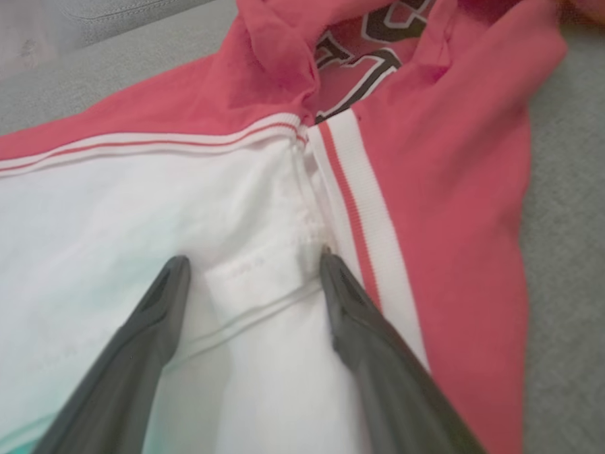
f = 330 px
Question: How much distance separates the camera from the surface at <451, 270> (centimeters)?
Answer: Approximately 9.8 cm.

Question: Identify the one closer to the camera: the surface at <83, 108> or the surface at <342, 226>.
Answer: The surface at <342, 226>.

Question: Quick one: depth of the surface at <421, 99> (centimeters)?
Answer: Approximately 12.3 cm.

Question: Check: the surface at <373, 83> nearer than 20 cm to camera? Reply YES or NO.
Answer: YES.

